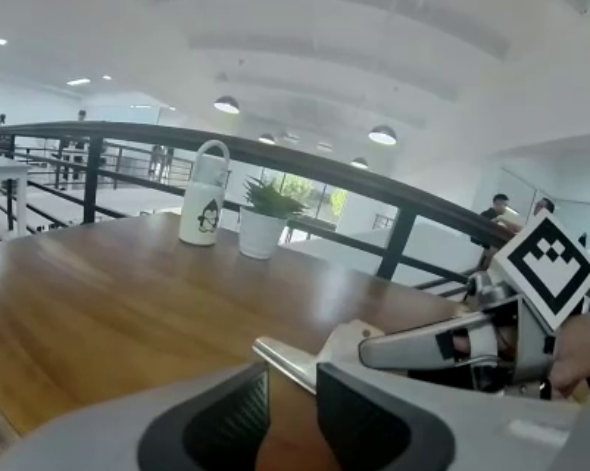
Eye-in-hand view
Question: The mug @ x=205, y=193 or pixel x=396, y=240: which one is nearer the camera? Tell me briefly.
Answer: The mug @ x=205, y=193.

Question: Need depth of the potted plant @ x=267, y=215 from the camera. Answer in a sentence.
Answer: It's roughly 17.1 inches from the lens.

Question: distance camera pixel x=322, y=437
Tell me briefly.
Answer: Roughly 4.9 inches.

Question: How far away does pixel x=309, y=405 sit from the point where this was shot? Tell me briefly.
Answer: Around 6.0 inches.

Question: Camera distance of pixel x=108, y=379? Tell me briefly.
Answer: Close to 4.5 inches.

